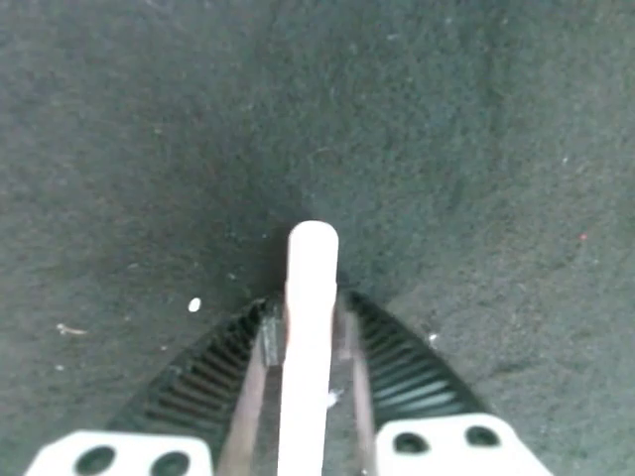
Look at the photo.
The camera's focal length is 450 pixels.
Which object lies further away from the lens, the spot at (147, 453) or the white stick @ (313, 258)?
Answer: The white stick @ (313, 258) is the more distant one.
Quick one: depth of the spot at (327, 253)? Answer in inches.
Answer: It's about 4.7 inches away.
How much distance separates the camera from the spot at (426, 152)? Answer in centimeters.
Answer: 11.4 centimeters, roughly.
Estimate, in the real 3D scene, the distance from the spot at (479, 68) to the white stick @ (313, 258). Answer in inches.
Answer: They're about 2.5 inches apart.
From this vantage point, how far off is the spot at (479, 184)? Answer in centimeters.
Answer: About 11.9 centimeters from the camera.
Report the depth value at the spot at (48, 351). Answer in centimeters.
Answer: The spot at (48, 351) sits about 11.7 centimeters away.
